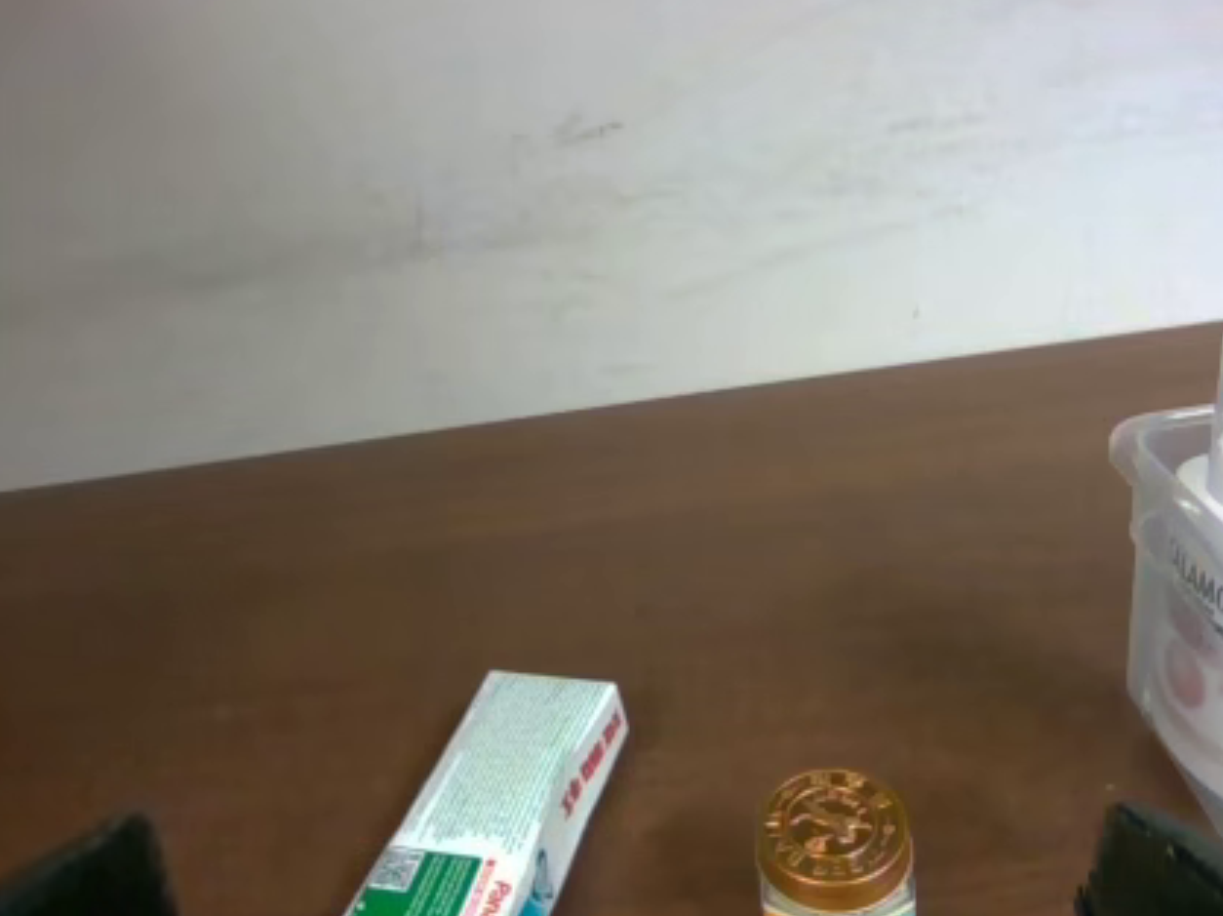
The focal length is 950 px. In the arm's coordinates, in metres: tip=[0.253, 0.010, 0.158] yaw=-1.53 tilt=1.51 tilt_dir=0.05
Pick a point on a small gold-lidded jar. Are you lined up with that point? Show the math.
Small gold-lidded jar: at (832, 823)
Where the gripper would land if it went straight down: below the image
Gap right in the image ≈ 0.032 m
Gap up in the image ≈ 0.107 m
Image right, in the arm's axes = (cos(yaw), sin(yaw)) = (cos(-1.53), sin(-1.53)) = (0.041, -0.999)
Image up, in the arm's axes = (-sin(yaw), cos(yaw)) = (0.999, 0.041)
Move = gap right × image right + gap up × image up = 0.032 × (0.041, -0.999) + 0.107 × (0.999, 0.041) = (0.108, -0.028) m
Target = tip + move = (0.253, 0.010) + (0.108, -0.028) = (0.361, -0.018) m
Distance to move = √(0.108² + (-0.028)²) = 0.112 m
Lined up (within 0.02 m)? 0.112 ≥ 0.02, so no
